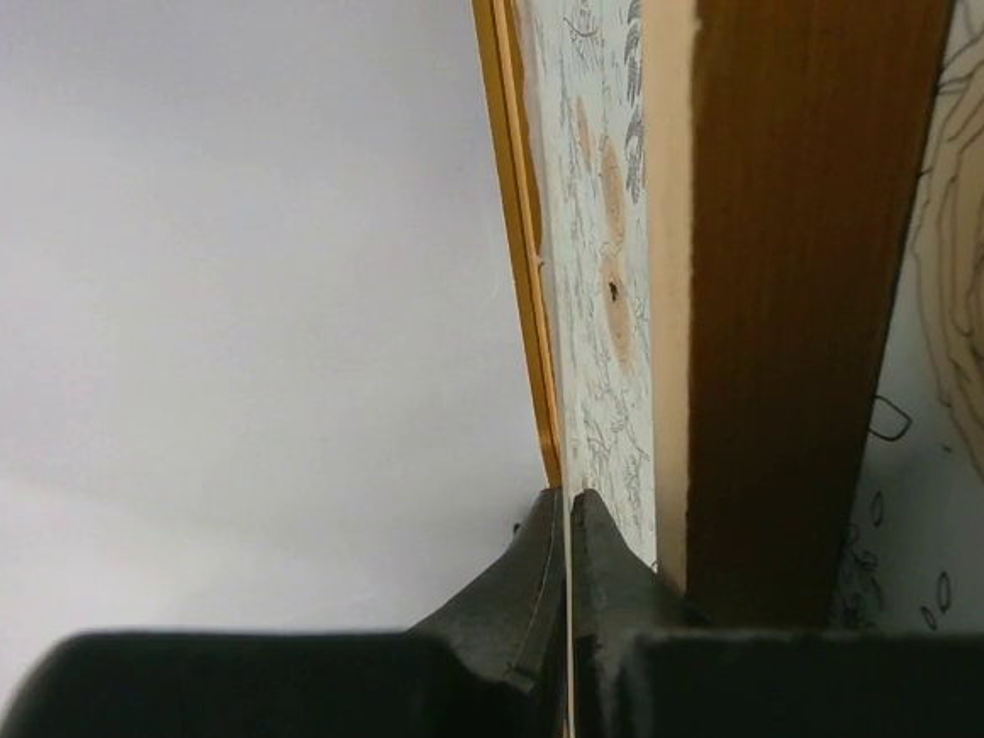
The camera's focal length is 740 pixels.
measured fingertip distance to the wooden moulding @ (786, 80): 10.5 cm
